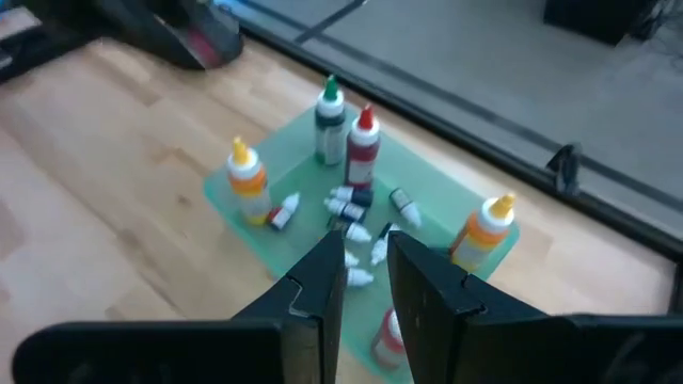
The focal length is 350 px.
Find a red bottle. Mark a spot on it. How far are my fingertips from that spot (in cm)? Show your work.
Where the fingertips would meet: pixel (372, 249), depth ≈ 10.9 cm
Red bottle: pixel (364, 134), depth ≈ 34.1 cm
Forward = object depth − fingertip depth = 34.1 − 10.9 = 23.2 cm
Right of the fingertips ≈ 1.5 cm
Down from the fingertips ≈ -7.3 cm
Distance = √(forward² + right² + down²) = √(23.2² + 1.5² + (-7.3)²) = 24.4 cm
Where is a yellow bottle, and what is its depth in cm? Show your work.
Pixel: (245, 166)
Edge pixels: (232, 186), (264, 175)
Size in the image = √((264 − 232)² + (186 − 175)²) = 34 px
Real size ≈ 3.2 cm
Depth = focal length × real size ÷ size in the image = 350 × 3.2 ÷ 34 = 32.9 cm
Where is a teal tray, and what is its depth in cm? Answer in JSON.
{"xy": [446, 202], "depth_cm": 41.5}
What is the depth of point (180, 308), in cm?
33.4
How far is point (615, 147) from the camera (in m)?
1.665
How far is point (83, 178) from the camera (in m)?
0.416
